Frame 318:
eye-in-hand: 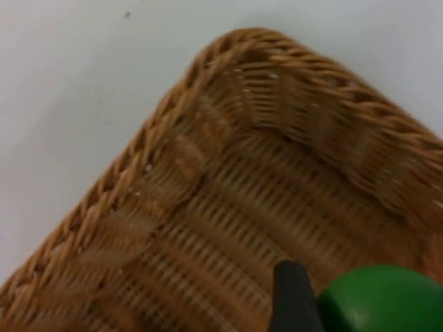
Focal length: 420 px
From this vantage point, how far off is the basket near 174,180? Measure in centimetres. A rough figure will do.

That's 24 cm.

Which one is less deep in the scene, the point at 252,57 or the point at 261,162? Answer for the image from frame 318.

The point at 252,57 sits closer.

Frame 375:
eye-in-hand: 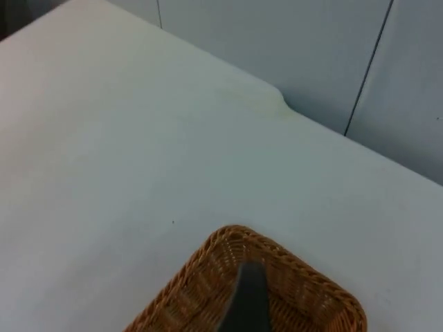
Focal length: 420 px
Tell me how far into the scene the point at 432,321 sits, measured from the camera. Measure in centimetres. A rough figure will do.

50 cm or so.

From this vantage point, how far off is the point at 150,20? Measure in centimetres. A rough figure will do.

Depth: 83 cm.

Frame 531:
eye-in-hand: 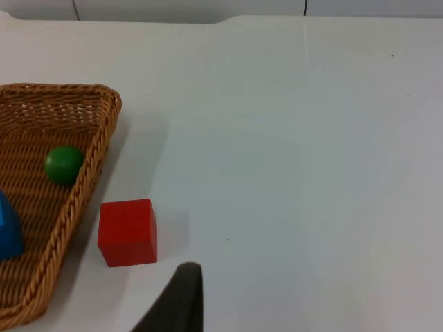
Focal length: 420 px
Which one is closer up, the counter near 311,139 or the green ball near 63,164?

The green ball is closer to the camera.

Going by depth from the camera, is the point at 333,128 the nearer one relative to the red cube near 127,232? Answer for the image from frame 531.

No.

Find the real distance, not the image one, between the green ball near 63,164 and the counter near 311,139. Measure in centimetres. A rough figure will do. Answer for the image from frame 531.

~30 cm

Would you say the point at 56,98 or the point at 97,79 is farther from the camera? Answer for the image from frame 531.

Looks like the point at 97,79.

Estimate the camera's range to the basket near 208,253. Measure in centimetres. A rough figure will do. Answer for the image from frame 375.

49 cm, roughly.

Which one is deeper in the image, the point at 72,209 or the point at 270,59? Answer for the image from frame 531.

It's the point at 270,59.

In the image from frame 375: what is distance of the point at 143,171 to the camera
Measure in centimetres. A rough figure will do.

The point at 143,171 sits about 63 cm away.

